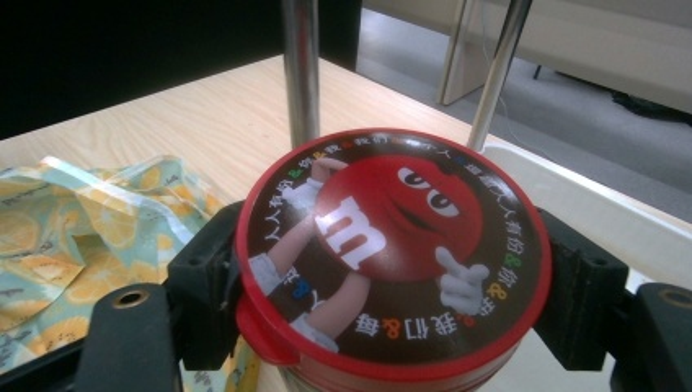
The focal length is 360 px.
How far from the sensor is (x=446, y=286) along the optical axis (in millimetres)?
68

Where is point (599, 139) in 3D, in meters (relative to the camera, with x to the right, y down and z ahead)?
(1.146, -0.253, 1.586)

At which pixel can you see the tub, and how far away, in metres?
[392,252], 0.073 metres

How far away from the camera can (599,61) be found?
46.95 inches

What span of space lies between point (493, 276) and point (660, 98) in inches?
57.36

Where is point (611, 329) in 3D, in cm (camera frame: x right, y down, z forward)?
(5.2, 2.6, 6.9)

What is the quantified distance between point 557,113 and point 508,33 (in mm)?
1827

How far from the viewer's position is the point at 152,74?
3.540 ft

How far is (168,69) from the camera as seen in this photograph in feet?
3.665

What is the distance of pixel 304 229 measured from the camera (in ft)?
0.251

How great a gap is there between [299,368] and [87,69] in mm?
1159

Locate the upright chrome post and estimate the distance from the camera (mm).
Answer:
(301, 69), 122 mm

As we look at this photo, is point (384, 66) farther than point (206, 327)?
Yes

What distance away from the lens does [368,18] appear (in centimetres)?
279.1

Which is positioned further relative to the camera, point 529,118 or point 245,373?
point 529,118

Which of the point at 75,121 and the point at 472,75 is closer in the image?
the point at 75,121

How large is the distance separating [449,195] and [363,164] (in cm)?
2.2

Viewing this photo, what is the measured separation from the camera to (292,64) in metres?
0.121

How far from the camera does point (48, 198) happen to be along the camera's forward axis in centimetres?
28.1
